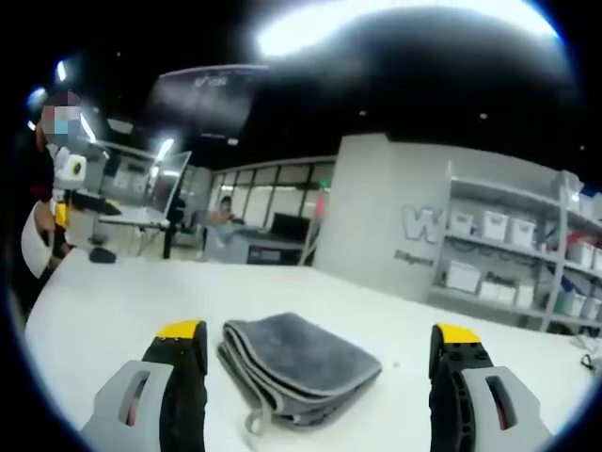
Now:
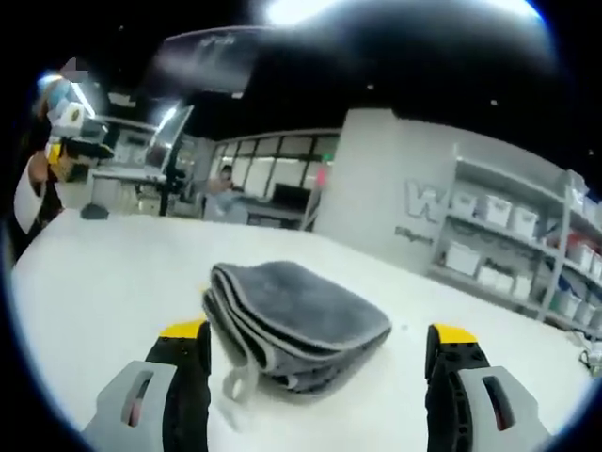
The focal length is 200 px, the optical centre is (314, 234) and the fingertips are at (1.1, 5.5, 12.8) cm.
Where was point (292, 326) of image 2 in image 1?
[295, 379]
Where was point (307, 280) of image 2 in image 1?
[307, 332]
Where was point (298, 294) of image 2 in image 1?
[300, 349]
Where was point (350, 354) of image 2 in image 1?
[344, 395]
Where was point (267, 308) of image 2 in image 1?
[274, 363]
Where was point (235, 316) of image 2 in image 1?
[248, 369]
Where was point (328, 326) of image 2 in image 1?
[326, 375]
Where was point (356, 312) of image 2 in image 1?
[350, 360]
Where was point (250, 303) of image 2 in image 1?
[260, 358]
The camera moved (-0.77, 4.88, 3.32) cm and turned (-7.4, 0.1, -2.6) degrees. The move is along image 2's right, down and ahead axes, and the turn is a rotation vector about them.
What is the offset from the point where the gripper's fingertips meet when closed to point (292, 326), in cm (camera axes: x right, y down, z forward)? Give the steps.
Same point in image 1: (295, 379)
Lens distortion: too large to triangulate
Depth by eye ~ 15.1 cm
Right of the camera ~ -1.8 cm
Down from the camera ~ 7.5 cm
From the fingertips = (right, down, depth) - fingertips = (-1.8, 7.5, 15.1) - (1.1, 5.5, 12.8) = (-2.9, 2.0, 2.3) cm
Would closing now pinch that exact spot? no
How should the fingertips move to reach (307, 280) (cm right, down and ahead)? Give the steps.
Same point in image 1: (307, 332)
Lens distortion: too large to triangulate
Depth by eye ~ 25.8 cm
Right of the camera = (x - centre x) * depth / focal length = (307 - 314) * 25.8 / 200 = -0.9 cm
Down from the camera = (y - centre y) * depth / focal length = (280 - 234) * 25.8 / 200 = 5.9 cm
From the fingertips = (right, down, depth) - fingertips = (-0.9, 5.9, 25.8) - (1.1, 5.5, 12.8) = (-2.0, 0.4, 13.0) cm
Would closing now pinch that exact spot? no
